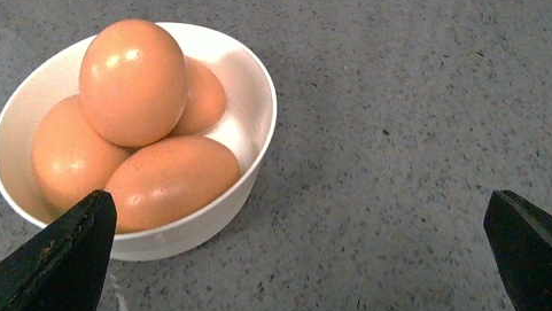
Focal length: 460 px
Prompt: Is 0.2 metres more than the distance from the fingertips to the white bowl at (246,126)?
Response: yes

Prompt: Fingertips to the egg at (133,77), what's the distance?
Response: About 0.084 metres.

